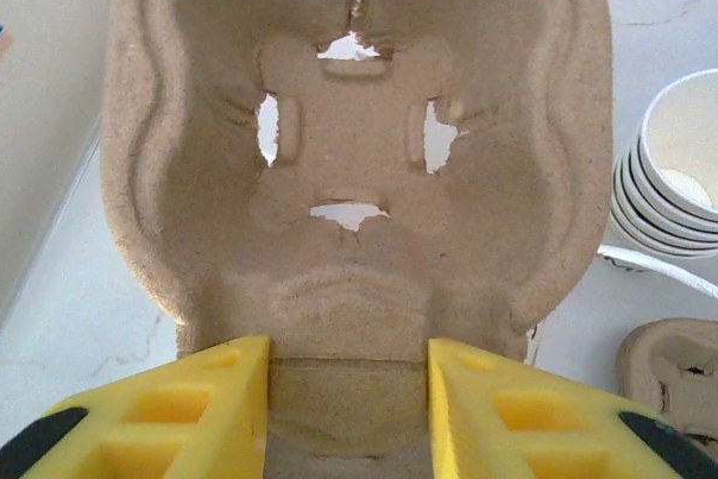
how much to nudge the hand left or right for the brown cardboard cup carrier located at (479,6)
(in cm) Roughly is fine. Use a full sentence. Compared with the fingertips, the brown cardboard cup carrier located at (479,6) sits off to the side by 3 centimetres to the right.
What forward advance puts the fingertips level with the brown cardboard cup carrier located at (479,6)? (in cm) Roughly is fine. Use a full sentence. The remaining forward travel before the fingers are even with the brown cardboard cup carrier located at (479,6) is 4 centimetres.
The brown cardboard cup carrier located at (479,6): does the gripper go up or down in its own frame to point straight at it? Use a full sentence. In the gripper's own frame, pointing straight at the brown cardboard cup carrier located at (479,6) requires the gripper to move up.
